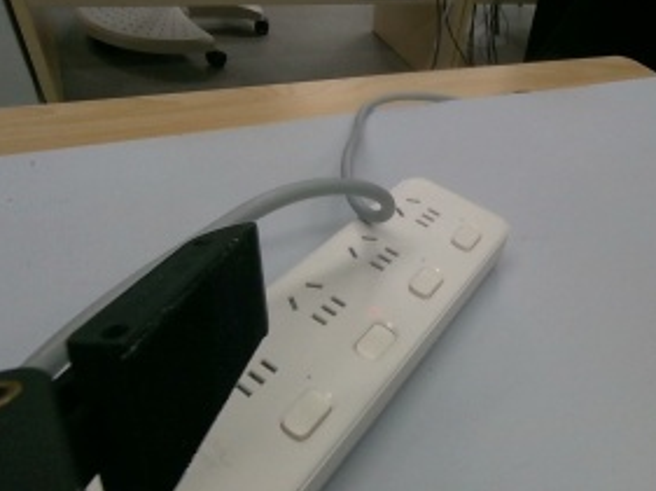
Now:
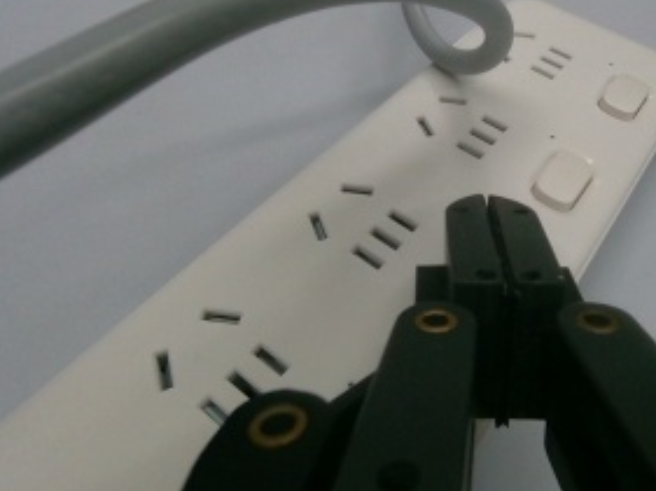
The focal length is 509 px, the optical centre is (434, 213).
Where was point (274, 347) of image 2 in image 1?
[270, 360]
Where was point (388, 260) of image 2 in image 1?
[330, 321]
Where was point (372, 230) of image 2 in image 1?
[322, 306]
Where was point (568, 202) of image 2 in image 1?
[427, 294]
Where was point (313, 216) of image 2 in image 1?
[291, 298]
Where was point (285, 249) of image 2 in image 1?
[275, 314]
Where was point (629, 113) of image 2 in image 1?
[468, 247]
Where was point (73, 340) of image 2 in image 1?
hidden
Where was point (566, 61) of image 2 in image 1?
[436, 217]
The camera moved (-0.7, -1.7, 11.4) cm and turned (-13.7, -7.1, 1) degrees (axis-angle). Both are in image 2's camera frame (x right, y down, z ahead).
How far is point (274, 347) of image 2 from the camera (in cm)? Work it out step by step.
In image 1: (270, 360)
Lens distortion: small
With the camera's turn undone = (270, 360) rotated by (13.7, 7.1, -1) degrees = (344, 234)
Shift in y = 234 - 347 = -113 px
Pixels from centre = 234 - 213 = 21 px
Depth = (focal length * move down - pixels from centre * move ahead) / shift = (509 * (-1.7) - 21 * 11.4) / (-113) = (-865.3 - 239.4) / (-113) = -1104.7 / (-113) = 9.8 cm
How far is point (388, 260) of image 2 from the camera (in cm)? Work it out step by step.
In image 1: (330, 321)
Lens distortion: small
With the camera's turn undone = (330, 321) rotated by (13.7, 7.1, -1) degrees = (397, 198)
Shift in y = 198 - 260 = -62 px
Pixels from centre = 198 - 213 = -15 px
Depth = (focal length * move down - pixels from centre * move ahead) / shift = (509 * (-1.7) - (-15) * 11.4) / (-62) = (-865.3 - (-171)) / (-62) = -694.3 / (-62) = 11.2 cm
